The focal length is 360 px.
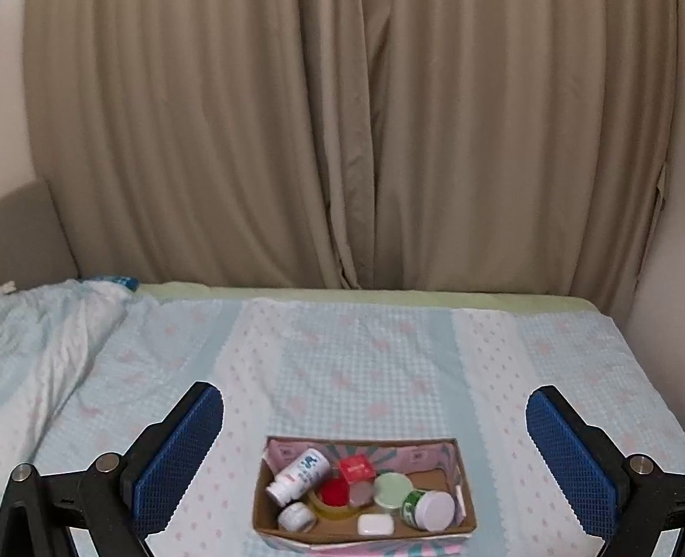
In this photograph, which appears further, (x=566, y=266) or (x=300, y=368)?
(x=566, y=266)

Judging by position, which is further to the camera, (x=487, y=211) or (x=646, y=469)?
(x=487, y=211)

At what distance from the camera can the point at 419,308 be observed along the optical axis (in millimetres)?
965

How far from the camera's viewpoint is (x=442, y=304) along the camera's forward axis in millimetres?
985

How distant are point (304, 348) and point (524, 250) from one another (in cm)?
66.1

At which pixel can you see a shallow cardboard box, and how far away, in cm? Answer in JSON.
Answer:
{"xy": [362, 540], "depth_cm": 39.8}

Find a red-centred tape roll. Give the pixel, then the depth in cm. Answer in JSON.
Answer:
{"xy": [333, 496], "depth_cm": 50.4}

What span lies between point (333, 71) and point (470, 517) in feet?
3.07

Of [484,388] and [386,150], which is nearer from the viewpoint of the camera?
[484,388]

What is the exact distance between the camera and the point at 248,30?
29.01 inches

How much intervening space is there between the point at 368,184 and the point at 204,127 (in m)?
0.48

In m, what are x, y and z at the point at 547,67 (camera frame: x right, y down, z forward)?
(0.493, -0.531, 0.683)

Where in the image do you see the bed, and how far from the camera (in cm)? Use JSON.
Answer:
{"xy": [365, 371], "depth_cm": 79.0}

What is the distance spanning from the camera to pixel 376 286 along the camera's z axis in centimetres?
118.1

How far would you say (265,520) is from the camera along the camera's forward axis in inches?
17.63

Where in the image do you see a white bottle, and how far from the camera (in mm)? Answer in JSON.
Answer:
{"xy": [298, 474], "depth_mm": 492}

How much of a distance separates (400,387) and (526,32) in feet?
2.96

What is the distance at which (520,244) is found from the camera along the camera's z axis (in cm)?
92.7

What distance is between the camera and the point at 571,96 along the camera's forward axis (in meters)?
0.72

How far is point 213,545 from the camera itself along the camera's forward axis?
447 millimetres

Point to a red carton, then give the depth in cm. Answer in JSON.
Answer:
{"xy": [356, 469], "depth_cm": 44.8}

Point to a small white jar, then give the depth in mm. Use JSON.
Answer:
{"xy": [297, 516], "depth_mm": 461}

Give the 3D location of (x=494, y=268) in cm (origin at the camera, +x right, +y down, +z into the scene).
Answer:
(43.5, -3.0, 98.3)
